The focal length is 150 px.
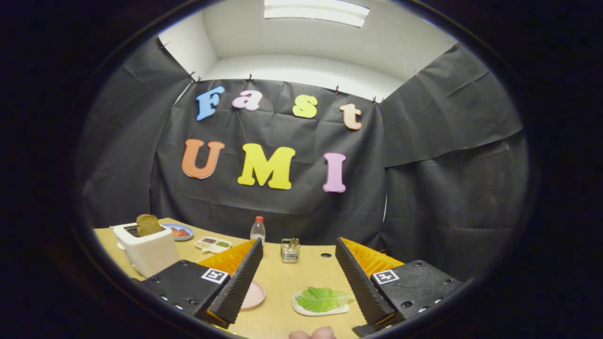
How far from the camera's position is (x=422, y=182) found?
70.5cm

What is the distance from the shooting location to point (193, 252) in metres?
0.418

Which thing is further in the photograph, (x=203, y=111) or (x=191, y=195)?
(x=203, y=111)

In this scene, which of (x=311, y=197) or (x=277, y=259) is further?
(x=311, y=197)

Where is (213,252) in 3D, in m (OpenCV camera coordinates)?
(-0.400, 0.401, 0.470)

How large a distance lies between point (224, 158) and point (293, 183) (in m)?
0.517

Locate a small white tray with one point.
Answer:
[301,309]

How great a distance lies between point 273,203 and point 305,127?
652 millimetres

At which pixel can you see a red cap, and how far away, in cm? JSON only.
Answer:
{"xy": [259, 220], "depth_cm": 56.6}

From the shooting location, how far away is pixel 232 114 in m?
0.997

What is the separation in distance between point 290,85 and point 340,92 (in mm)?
453

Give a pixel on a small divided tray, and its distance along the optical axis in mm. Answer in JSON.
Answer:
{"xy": [213, 244], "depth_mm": 545}

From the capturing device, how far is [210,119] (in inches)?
37.44

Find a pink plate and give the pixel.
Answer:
(254,295)

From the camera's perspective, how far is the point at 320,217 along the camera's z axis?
3.263 feet

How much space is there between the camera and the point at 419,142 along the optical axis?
2.444 ft

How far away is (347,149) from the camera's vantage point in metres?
1.080

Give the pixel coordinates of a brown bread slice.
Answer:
(148, 225)

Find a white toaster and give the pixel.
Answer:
[148,252]

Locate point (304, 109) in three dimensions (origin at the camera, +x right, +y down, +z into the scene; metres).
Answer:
(-0.015, -0.557, 1.098)

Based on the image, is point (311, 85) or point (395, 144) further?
point (311, 85)

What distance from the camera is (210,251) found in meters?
0.468

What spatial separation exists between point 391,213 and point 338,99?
1152 mm
